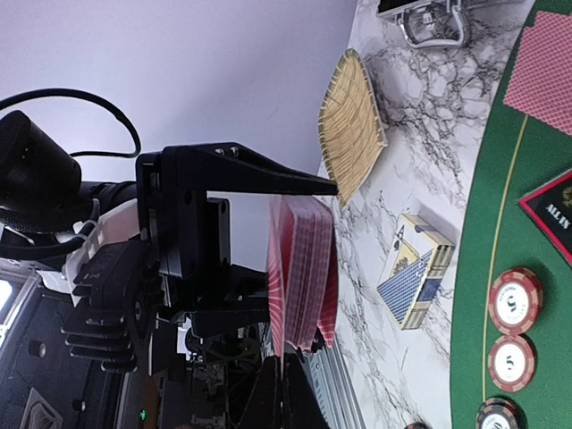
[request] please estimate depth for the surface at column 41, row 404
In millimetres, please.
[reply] Approximately 2144 millimetres
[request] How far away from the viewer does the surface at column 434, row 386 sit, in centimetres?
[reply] Approximately 21.5 centimetres
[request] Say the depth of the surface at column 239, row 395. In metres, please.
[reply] Approximately 2.957 metres
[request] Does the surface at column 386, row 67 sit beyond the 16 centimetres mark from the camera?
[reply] Yes
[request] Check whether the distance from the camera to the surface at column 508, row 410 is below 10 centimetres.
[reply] No
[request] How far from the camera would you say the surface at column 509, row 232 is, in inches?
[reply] Approximately 6.6 inches
